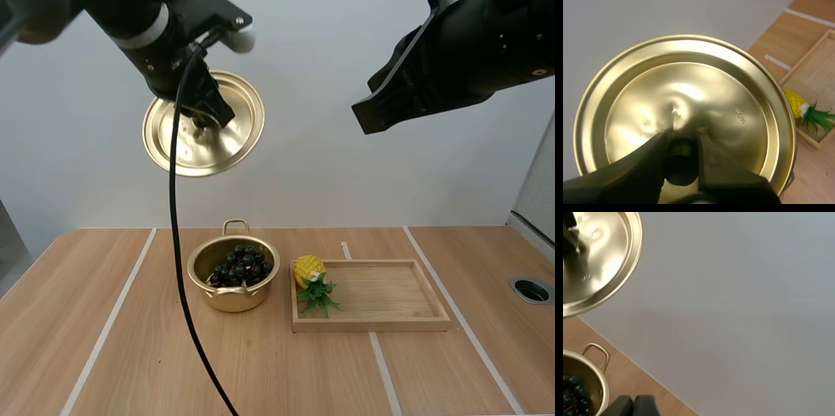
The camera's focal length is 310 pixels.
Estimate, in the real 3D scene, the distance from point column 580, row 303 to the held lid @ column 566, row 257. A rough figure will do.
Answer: 2 inches
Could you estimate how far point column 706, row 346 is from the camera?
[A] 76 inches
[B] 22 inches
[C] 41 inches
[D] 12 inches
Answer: B
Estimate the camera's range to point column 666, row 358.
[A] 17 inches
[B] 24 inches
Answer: B
